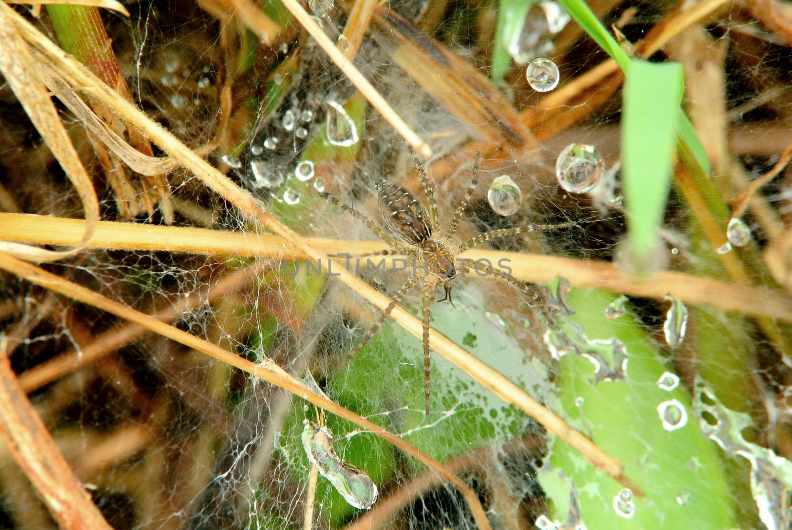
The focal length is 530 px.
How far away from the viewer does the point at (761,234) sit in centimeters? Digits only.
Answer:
4.7
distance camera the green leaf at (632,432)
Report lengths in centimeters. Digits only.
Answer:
4.5
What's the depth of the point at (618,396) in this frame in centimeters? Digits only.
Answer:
4.6
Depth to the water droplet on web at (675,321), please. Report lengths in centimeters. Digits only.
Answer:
4.8
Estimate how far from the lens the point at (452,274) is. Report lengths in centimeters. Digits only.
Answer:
5.8
